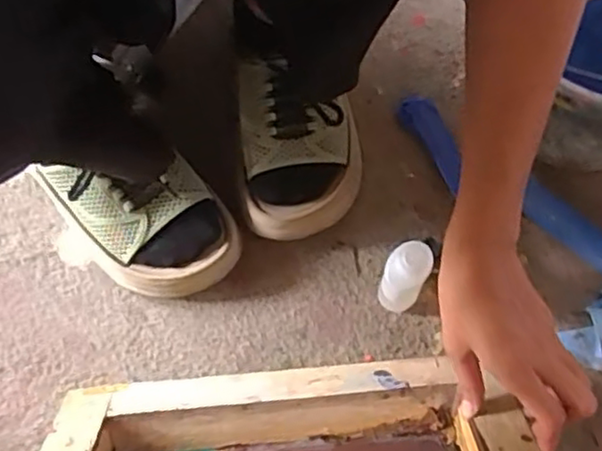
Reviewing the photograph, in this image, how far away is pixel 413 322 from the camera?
0.537 metres

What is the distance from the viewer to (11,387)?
21.05 inches

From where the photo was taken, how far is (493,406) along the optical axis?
0.443 m

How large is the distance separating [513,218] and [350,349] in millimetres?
186

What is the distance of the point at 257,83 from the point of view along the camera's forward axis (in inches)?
20.98

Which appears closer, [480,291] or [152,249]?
[480,291]

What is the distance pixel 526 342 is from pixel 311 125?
0.238 meters

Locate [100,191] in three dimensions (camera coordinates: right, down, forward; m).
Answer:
(-0.154, -0.026, 0.522)

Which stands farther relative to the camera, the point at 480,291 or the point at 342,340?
the point at 342,340

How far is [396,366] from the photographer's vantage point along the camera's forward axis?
49.6 centimetres

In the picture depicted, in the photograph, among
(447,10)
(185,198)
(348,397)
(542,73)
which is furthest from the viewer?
(447,10)

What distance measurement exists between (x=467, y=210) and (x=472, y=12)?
11.3cm

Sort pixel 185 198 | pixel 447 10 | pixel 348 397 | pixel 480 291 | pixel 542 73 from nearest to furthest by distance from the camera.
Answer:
1. pixel 542 73
2. pixel 480 291
3. pixel 348 397
4. pixel 185 198
5. pixel 447 10

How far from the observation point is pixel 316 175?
1.789 feet

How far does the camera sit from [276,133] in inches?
20.97

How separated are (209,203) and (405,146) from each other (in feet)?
0.606

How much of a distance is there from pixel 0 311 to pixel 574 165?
492mm

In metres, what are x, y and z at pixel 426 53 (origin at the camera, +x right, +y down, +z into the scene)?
(0.118, -0.162, 0.623)

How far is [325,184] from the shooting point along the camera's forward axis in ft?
1.787

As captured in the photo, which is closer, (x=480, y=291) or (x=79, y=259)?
(x=480, y=291)

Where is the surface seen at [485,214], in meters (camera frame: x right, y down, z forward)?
(0.109, -0.007, 0.392)

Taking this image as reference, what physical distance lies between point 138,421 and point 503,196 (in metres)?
0.290

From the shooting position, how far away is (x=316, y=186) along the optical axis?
0.544 m
